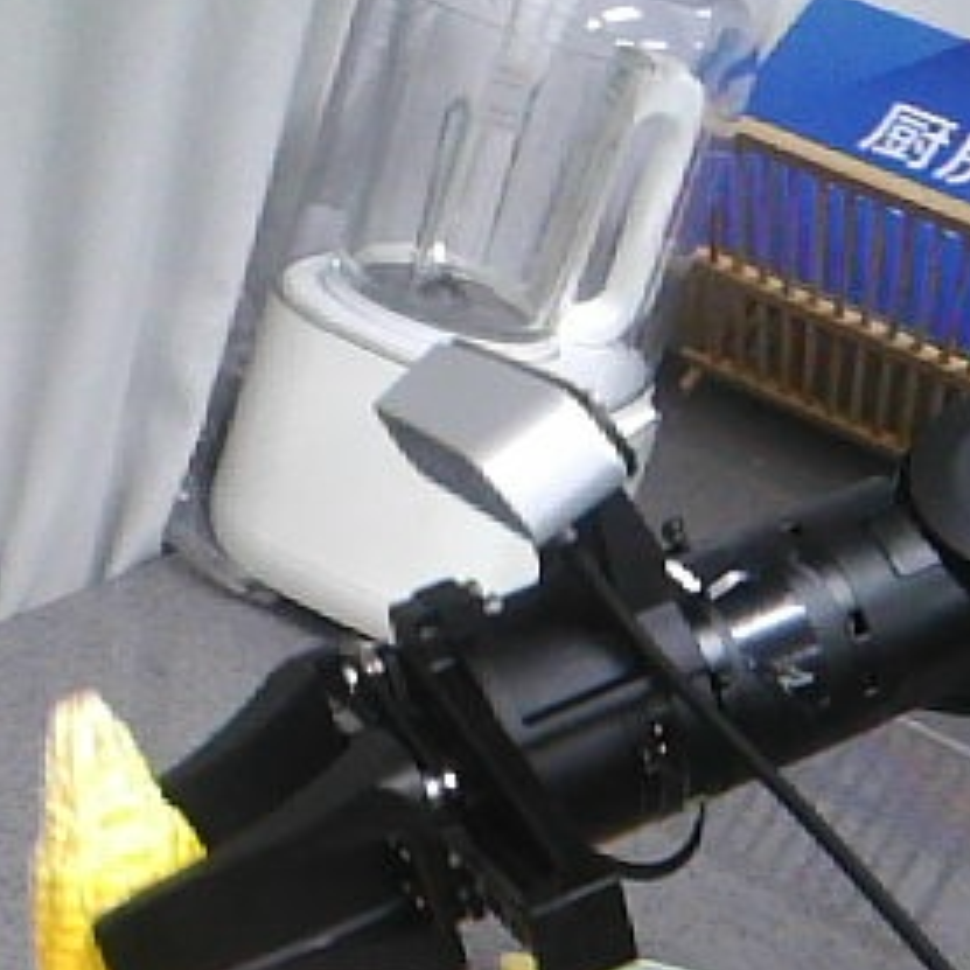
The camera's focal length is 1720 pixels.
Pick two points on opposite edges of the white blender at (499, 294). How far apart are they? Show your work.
Real size ≈ 20.1 cm
Edges: (300, 235), (646, 338)
Apparent size = √((646 - 300)² + (338 - 235)²) = 361 px
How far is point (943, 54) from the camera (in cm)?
145.6
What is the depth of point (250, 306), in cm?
90.2
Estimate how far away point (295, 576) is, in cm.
92.0
